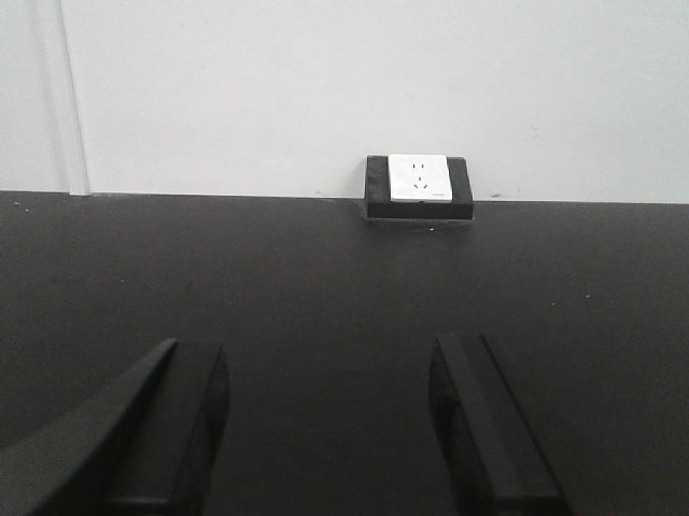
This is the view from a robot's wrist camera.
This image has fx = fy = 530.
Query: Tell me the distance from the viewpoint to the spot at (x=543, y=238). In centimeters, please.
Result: 67.6 centimeters
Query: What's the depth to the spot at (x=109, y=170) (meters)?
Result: 0.786 meters
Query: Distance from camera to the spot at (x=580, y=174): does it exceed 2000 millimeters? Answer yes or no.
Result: no
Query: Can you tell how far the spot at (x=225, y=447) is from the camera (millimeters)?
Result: 339 millimeters
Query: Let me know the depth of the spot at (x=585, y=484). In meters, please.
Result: 0.073 meters
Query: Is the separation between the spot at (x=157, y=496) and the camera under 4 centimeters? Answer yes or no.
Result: no
